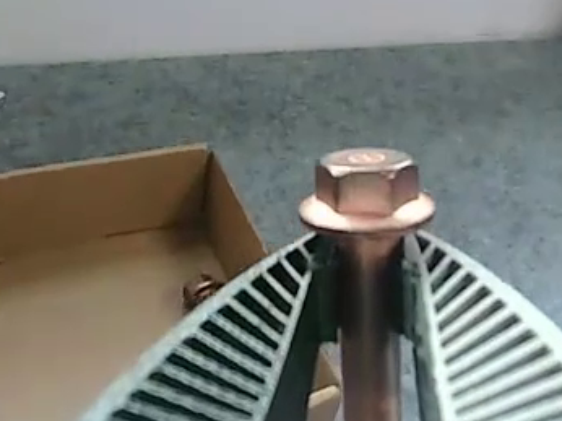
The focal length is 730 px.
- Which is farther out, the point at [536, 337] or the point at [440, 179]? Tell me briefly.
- I'd go with the point at [440, 179].
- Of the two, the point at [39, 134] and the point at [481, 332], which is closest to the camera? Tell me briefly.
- The point at [481, 332], by the look of it.
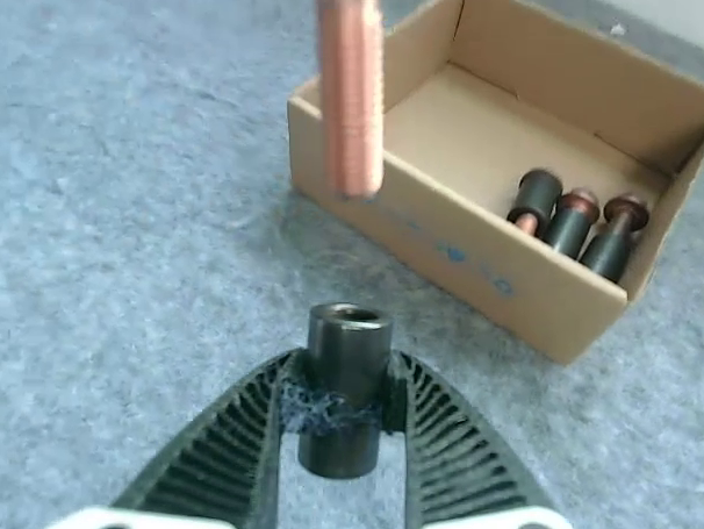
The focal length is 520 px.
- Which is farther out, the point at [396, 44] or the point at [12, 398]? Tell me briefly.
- I'd go with the point at [396, 44].
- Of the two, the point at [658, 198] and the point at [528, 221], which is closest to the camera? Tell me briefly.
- The point at [528, 221], by the look of it.
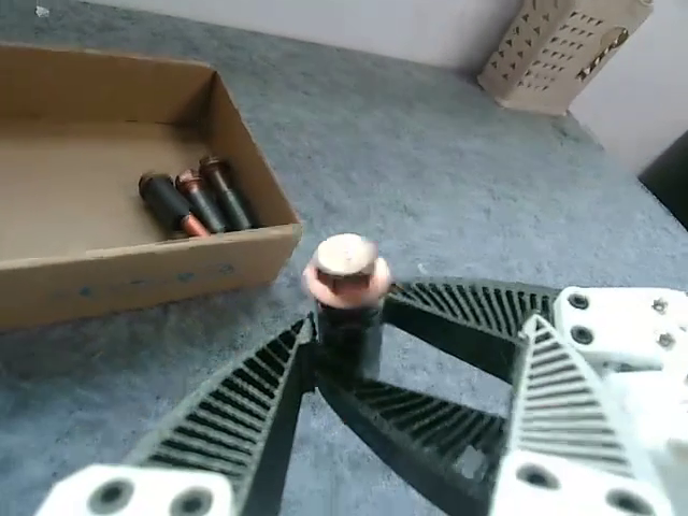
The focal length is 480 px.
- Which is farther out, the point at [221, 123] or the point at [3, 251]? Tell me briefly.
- I'd go with the point at [221, 123].
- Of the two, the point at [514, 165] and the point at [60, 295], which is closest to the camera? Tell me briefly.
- The point at [60, 295], by the look of it.
